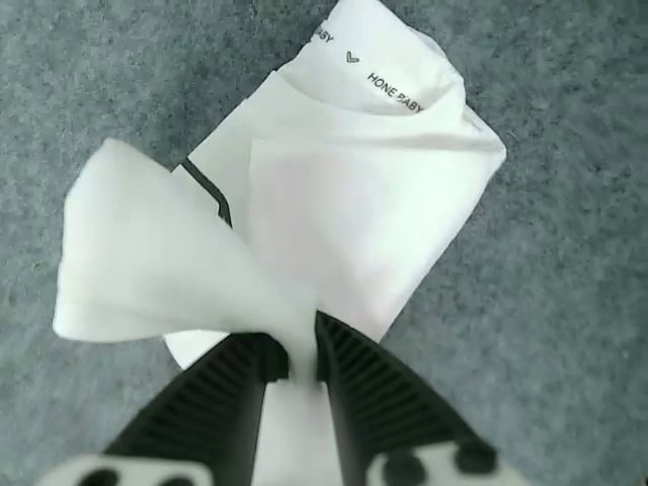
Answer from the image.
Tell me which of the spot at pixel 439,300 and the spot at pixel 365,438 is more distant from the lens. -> the spot at pixel 439,300
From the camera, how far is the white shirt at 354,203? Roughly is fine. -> 0.20 m
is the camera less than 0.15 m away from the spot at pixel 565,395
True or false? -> false
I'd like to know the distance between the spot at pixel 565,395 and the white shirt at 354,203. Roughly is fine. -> 0.14 m
